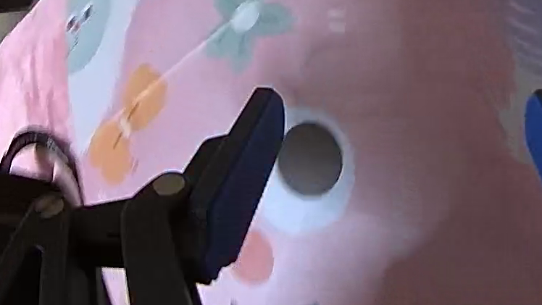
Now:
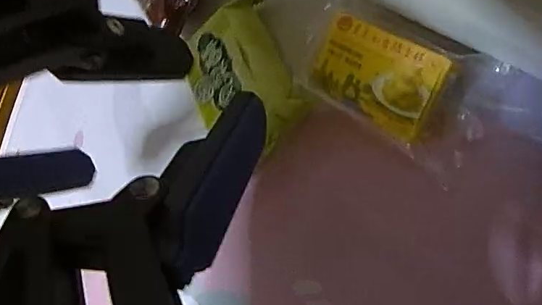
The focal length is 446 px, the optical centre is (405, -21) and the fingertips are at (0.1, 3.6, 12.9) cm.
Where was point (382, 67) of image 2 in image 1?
out of view
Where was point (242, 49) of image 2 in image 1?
out of view
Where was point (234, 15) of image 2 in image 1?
out of view
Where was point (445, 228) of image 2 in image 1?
[430, 0]
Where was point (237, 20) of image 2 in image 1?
out of view
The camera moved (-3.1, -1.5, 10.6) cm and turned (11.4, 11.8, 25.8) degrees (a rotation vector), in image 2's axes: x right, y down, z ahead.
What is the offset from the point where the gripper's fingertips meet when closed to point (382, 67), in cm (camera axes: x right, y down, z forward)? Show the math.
Same point in image 1: out of view, so can't triangulate
Estimated depth: about 13.3 cm
Right of the camera = (x - centre x) * depth / focal length = (382 - 405) * 13.3 / 446 = -0.7 cm
Down from the camera = (y - centre y) * depth / focal length = (67 - (-21)) * 13.3 / 446 = 2.6 cm
Offset = (right, down, depth) - fingertips = (-0.7, 2.6, 13.3) - (0.1, 3.6, 12.9) = (-0.8, -1.0, 0.4) cm
Is that point where the fingertips would close? maybe
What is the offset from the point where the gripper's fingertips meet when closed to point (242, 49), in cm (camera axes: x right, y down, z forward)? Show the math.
Same point in image 1: out of view, so can't triangulate
Estimated depth: about 15.9 cm
Right of the camera: about -6.2 cm
Down from the camera: about 2.6 cm
Offset = (right, down, depth) - fingertips = (-6.2, 2.6, 15.9) - (0.1, 3.6, 12.9) = (-6.3, -1.0, 3.0) cm
Is that point where the fingertips would close? no
